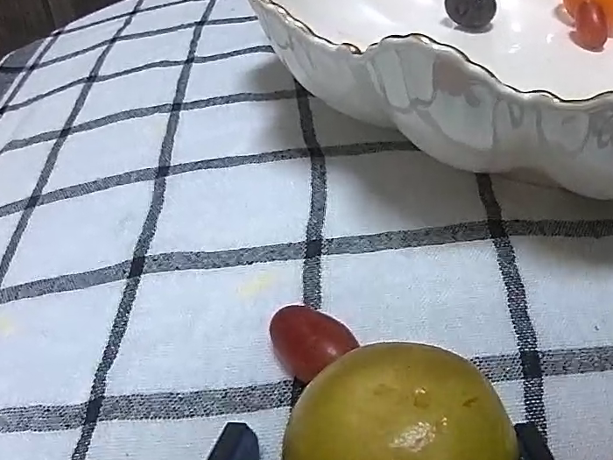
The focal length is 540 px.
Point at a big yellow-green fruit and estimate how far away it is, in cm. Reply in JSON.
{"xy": [397, 442], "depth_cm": 8.8}
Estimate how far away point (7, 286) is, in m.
0.163
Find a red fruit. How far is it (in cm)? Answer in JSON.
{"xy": [309, 338], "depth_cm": 13.6}
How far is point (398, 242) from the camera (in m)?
0.176
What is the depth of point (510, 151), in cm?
14.8
